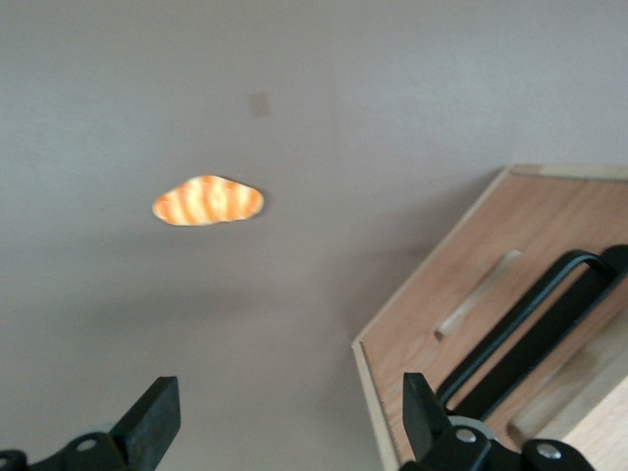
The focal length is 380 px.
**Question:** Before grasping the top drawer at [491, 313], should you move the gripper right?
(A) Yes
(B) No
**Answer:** (A) Yes

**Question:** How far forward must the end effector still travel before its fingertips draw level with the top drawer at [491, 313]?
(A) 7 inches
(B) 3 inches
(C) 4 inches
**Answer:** (A) 7 inches

